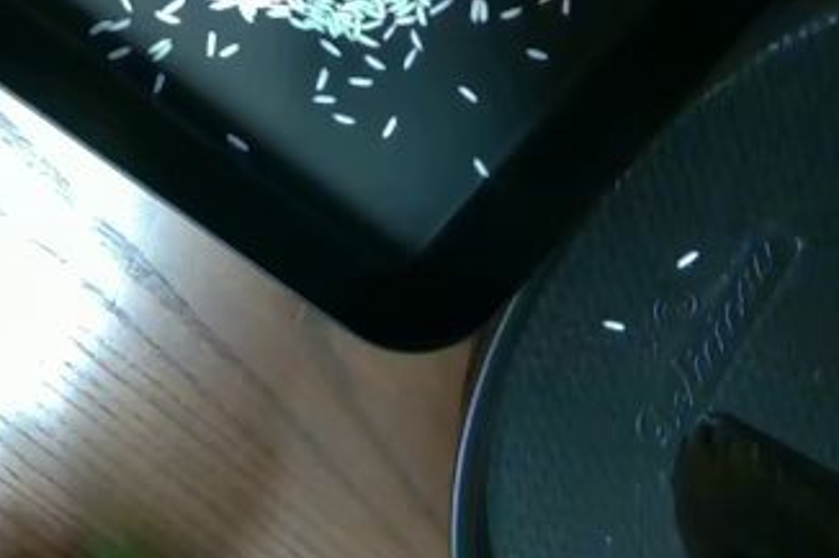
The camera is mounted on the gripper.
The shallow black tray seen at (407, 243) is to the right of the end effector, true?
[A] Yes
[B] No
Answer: [A] Yes
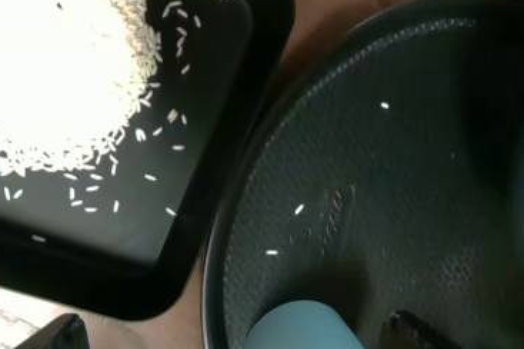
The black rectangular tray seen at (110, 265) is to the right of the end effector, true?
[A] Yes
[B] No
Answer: [B] No
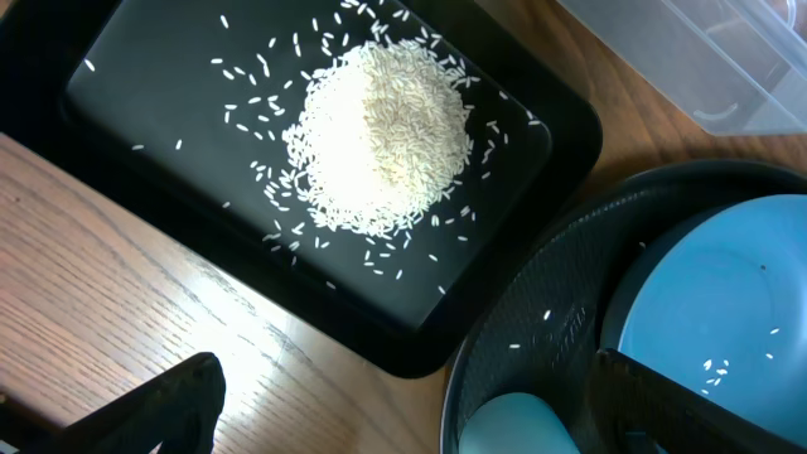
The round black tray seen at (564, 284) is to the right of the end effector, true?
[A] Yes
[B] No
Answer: [A] Yes
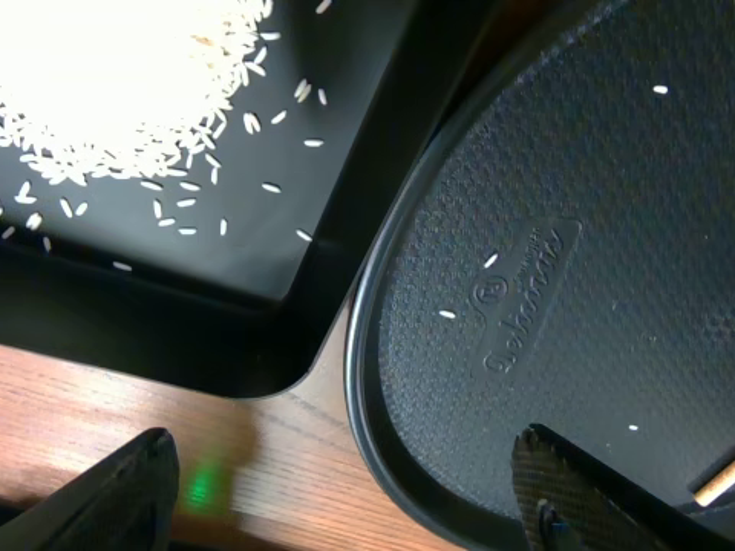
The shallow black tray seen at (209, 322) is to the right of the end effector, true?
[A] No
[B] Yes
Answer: [A] No
